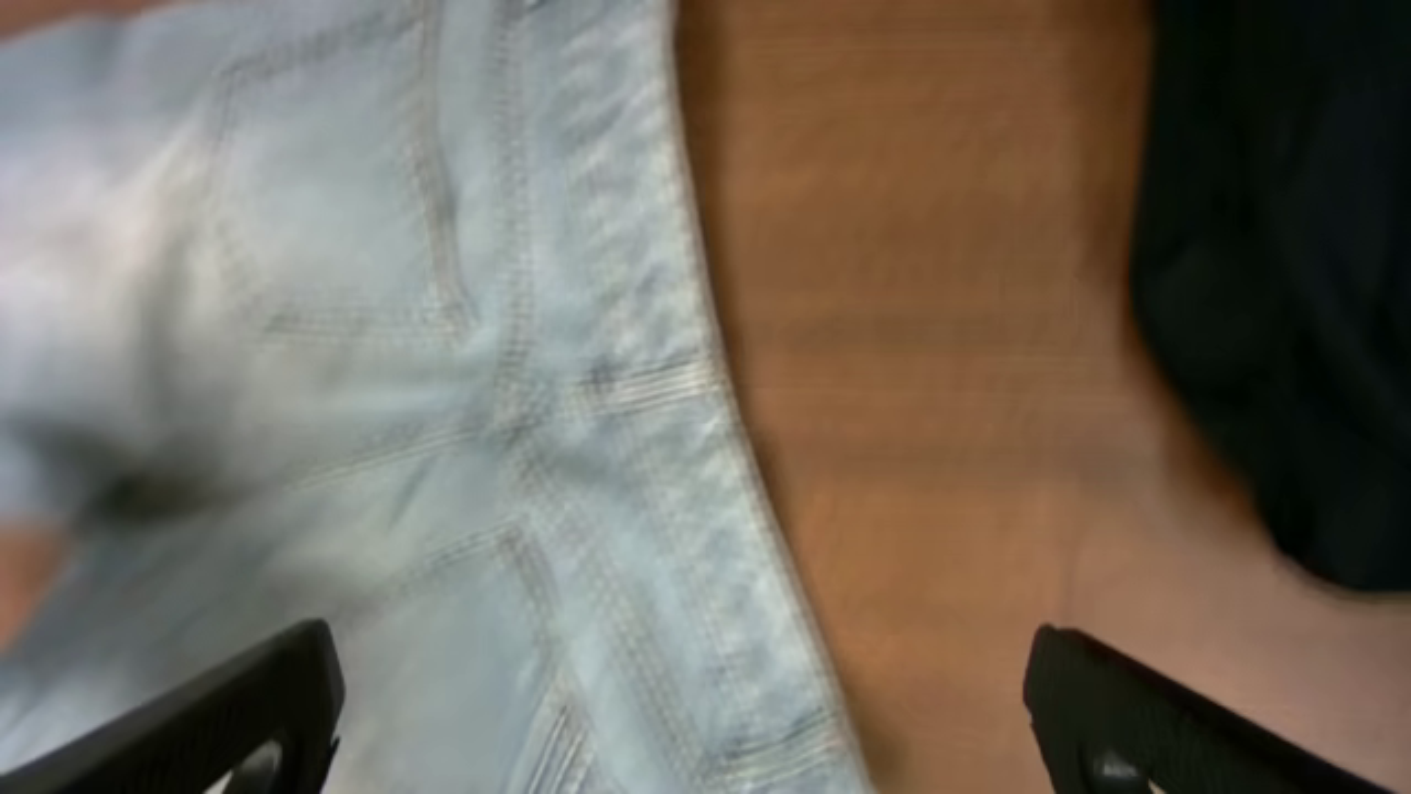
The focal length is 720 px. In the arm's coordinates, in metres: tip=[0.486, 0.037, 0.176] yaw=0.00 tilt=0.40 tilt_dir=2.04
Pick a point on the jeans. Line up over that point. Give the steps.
Jeans: at (369, 420)
Going straight down, the gripper lands at: (790, 452)
Gap right in the image: about -0.185 m
Gap up in the image: about 0.007 m
Image right, in the arm's axes = (cos(yaw), sin(yaw)) = (cos(0.00), sin(0.00)) = (1.000, 0.000)
Image up, in the arm's axes = (-sin(yaw), cos(yaw)) = (0.000, 1.000)
Move = gap right * image right + gap up * image up = -0.185 * (1.000, 0.000) + 0.007 * (0.000, 1.000) = (-0.185, 0.007) m
Goal = tip + move = (0.486, 0.037) + (-0.185, 0.007) = (0.301, 0.044) m
Length of the move = sqrt((-0.185)^2 + 0.007^2) = 0.185 m
Lined up already (within 0.02 m)? 0.185 >= 0.02, so no
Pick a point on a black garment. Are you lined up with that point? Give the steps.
Black garment: at (1271, 241)
Going straight down, the gripper lands at: (790, 452)
Gap right in the image: about 0.138 m
Gap up in the image: about 0.072 m
Image right, in the arm's axes = (cos(yaw), sin(yaw)) = (cos(0.00), sin(0.00)) = (1.000, 0.000)
Image up, in the arm's axes = (-sin(yaw), cos(yaw)) = (0.000, 1.000)
Move = gap right * image right + gap up * image up = 0.138 * (1.000, 0.000) + 0.072 * (0.000, 1.000) = (0.138, 0.072) m
Goal = tip + move = (0.486, 0.037) + (0.138, 0.072) = (0.624, 0.109) m
Length of the move = sqrt(0.138^2 + 0.072^2) = 0.156 m
Lined up (within 0.02 m)? 0.156 >= 0.02, so no
